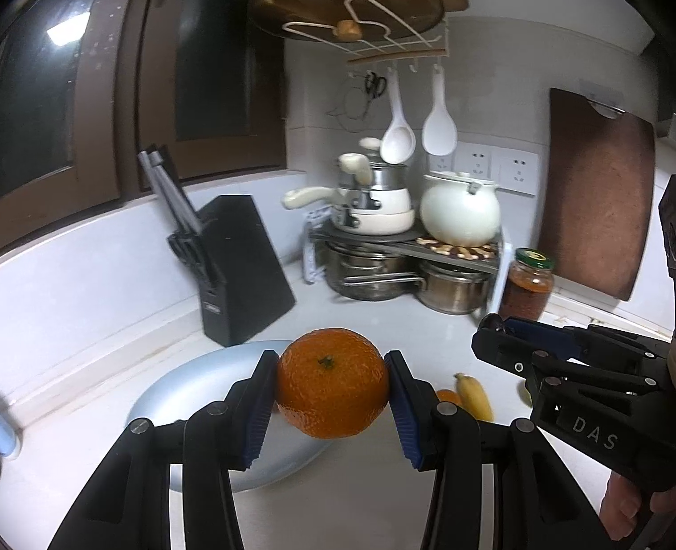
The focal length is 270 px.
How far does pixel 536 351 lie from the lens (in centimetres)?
10.1

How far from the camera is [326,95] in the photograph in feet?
1.803

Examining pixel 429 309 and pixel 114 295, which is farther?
pixel 429 309

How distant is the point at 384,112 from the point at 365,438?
1.858 ft

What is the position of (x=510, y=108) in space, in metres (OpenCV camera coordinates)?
(0.357, -0.348, 0.406)

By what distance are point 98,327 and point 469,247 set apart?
2.134 feet

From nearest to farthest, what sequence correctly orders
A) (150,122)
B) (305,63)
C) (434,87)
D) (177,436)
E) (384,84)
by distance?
(177,436) < (150,122) < (434,87) < (384,84) < (305,63)

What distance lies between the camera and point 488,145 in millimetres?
470

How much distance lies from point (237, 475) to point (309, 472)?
0.075m

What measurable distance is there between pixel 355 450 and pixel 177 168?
52.5 centimetres

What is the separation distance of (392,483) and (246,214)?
1.265 ft

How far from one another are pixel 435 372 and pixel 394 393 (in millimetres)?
308

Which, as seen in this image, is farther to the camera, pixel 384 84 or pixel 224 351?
pixel 384 84

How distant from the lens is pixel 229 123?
47.5cm

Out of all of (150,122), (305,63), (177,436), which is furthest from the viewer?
(305,63)

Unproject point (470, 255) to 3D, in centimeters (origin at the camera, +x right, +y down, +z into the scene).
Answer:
(22.6, -3.5, 42.9)

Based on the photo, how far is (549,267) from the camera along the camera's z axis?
36.9cm

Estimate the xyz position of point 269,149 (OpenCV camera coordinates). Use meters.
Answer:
(-0.157, -0.292, 0.572)

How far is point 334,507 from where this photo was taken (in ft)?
0.623

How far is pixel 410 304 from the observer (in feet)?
1.765

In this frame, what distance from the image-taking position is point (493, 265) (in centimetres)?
40.5

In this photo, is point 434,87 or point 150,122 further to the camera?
point 434,87

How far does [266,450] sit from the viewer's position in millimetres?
245
